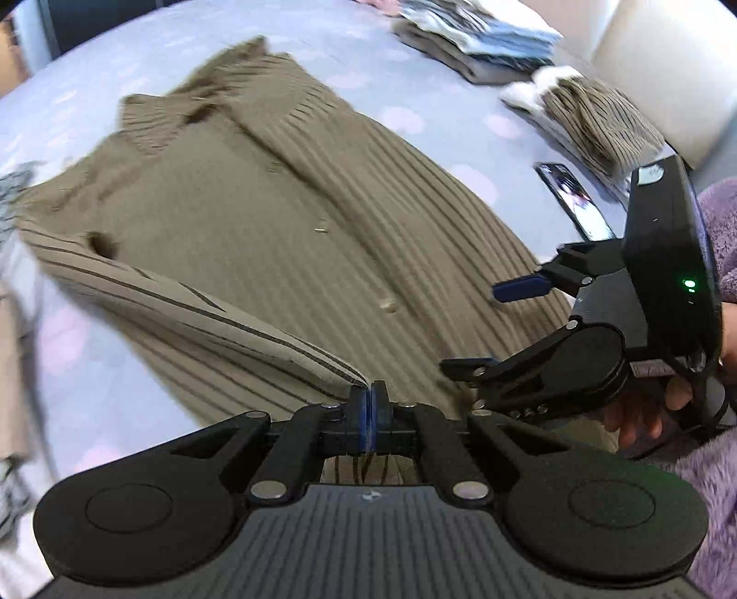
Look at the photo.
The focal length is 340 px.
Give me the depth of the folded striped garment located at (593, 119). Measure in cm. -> 36.2 centimetres
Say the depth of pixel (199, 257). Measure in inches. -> 11.1 inches
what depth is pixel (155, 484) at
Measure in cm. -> 5.4 centimetres
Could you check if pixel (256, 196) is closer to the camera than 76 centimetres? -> yes
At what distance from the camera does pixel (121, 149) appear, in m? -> 0.341 metres
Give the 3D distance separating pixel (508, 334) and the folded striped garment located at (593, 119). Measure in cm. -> 36.3 centimetres
